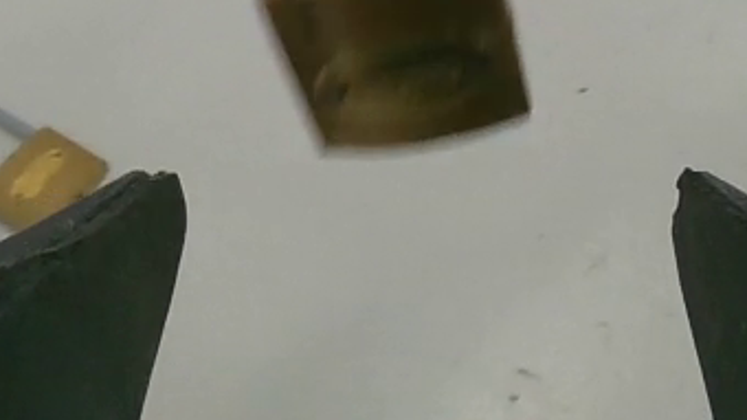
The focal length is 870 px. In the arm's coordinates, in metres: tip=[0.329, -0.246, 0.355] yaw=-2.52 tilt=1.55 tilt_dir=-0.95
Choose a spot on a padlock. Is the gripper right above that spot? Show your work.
Padlock: at (53, 172)
Going straight down, the gripper lands at: (423, 188)
Error right in the picture ≈ -0.164 m
Error up in the picture ≈ 0.178 m
Picture right, in the arm's axes = (cos(yaw), sin(yaw)) = (cos(-2.52), sin(-2.52)) = (-0.813, -0.582)
Picture up, in the arm's axes = (-sin(yaw), cos(yaw)) = (0.582, -0.813)
Move = error right · picture right + error up · picture up = -0.164 · (-0.813, -0.582) + 0.178 · (0.582, -0.813) = (0.237, -0.049) m
New position = tip + move = (0.329, -0.246) + (0.237, -0.049) = (0.566, -0.295) m
Length of the move = √(0.237² + (-0.049)²) = 0.242 m
Lined up (within 0.02 m)? 0.242 ≥ 0.02, so no
